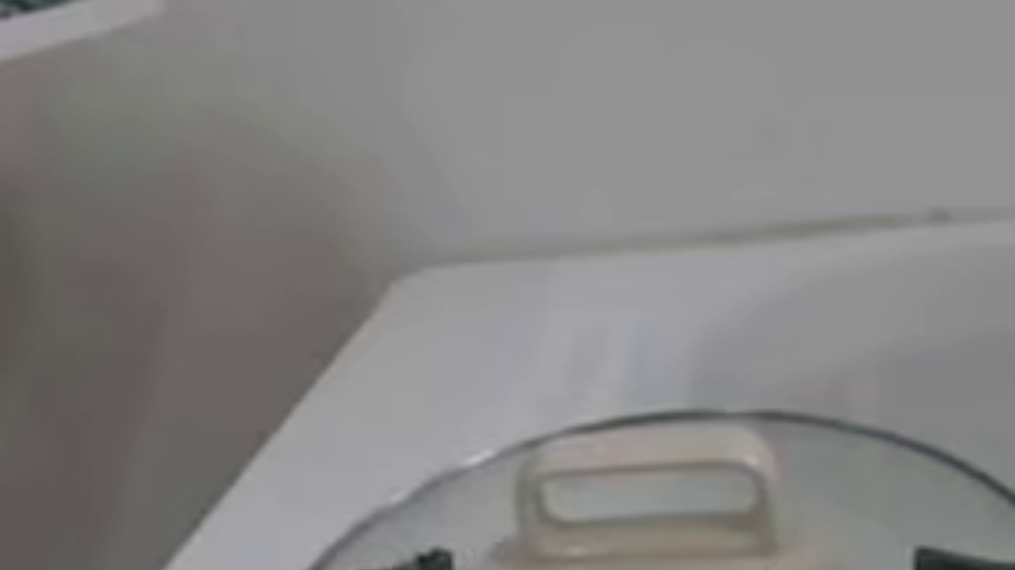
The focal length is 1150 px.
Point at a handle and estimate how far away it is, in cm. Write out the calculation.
Pixel: (659, 449)
Edge pixels: (644, 428), (650, 558)
Span in the image = sqrt((650 - 644)^2 + (558 - 428)^2) = 130 px
Physical span ≈ 4.3 cm
Depth = focal length * physical span / span in the image = 1150 * 4.3 / 130 = 38.0 cm
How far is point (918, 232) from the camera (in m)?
0.724
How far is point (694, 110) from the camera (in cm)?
73.5
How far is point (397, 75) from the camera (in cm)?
74.8
